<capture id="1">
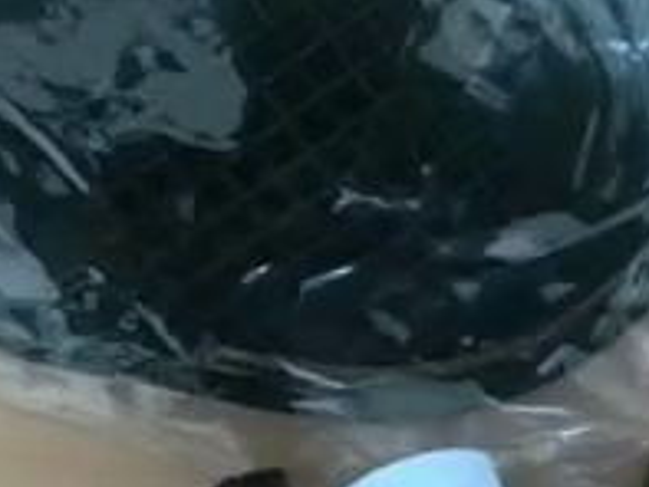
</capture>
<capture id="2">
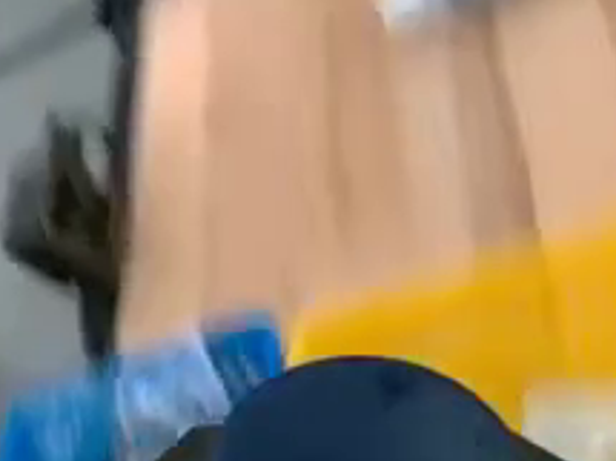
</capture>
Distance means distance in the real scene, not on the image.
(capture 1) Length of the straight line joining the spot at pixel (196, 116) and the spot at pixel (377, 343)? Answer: 2.4 centimeters
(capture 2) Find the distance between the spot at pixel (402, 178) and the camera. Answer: 36.0 centimeters
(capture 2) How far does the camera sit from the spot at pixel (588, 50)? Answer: 34.6 centimeters
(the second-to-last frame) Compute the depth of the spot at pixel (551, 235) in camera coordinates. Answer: 9.0 centimeters
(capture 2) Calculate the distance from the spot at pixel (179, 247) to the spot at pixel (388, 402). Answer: 32.5 centimeters
